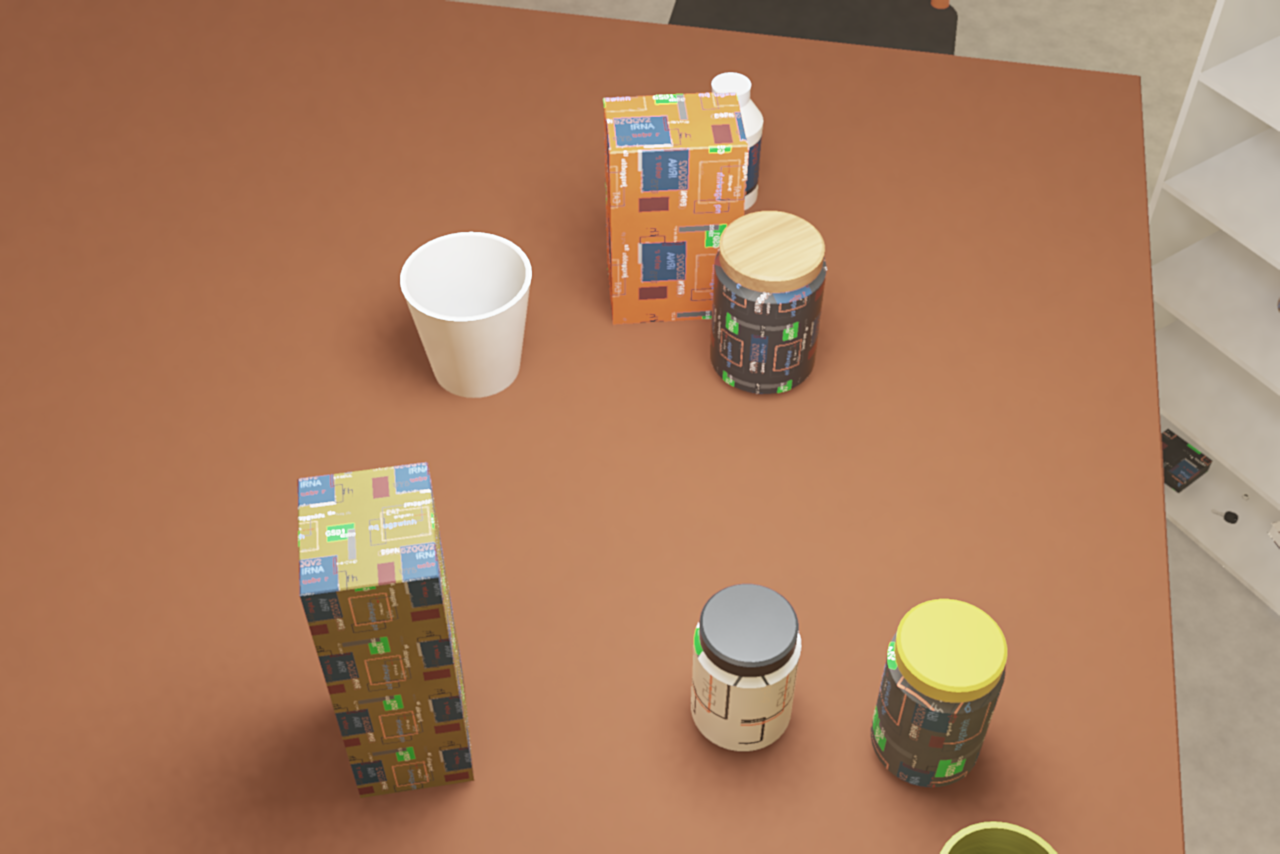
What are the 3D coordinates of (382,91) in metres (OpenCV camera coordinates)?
(-0.233, -0.303, 1.317)

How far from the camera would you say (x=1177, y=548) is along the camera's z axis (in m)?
2.151

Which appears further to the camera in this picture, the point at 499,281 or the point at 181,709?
the point at 499,281

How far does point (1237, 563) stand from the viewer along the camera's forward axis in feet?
6.958

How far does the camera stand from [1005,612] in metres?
0.940

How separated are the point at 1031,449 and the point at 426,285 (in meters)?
0.447

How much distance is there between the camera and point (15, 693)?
900 mm

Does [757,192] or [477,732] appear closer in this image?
[477,732]

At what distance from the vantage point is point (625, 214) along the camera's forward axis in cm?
103.6

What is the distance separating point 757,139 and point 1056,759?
540 millimetres

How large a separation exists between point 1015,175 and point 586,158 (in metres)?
0.365

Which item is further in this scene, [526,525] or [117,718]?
[526,525]

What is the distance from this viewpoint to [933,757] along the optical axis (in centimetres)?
82.5

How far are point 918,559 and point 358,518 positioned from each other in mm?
405

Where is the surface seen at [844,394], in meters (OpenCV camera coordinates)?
(0.150, -0.024, 1.068)

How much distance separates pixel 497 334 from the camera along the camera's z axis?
3.323 ft

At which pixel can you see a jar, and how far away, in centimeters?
[767, 302], 99.3 centimeters

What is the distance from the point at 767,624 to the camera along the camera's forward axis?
32.23 inches
